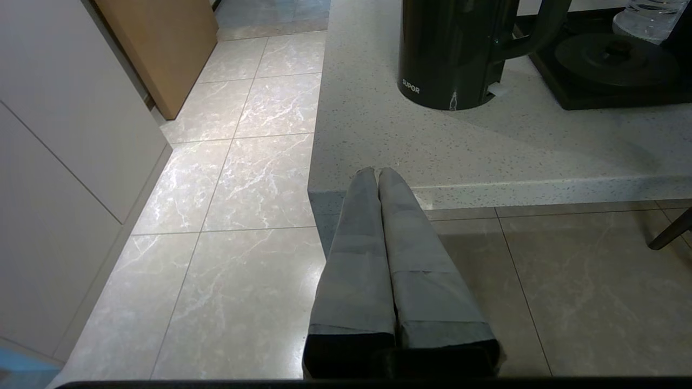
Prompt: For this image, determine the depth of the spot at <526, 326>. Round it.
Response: ~112 cm

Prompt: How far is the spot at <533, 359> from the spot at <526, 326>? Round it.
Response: ~10 cm

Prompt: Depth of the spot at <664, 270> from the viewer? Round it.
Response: ~119 cm

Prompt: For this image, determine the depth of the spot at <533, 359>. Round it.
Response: ~106 cm

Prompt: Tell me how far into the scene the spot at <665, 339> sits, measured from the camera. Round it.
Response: ~106 cm

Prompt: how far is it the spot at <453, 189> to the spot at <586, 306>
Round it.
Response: ~108 cm

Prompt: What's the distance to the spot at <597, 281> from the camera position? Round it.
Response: ~119 cm

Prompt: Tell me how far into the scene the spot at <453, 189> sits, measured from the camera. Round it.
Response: ~38 cm

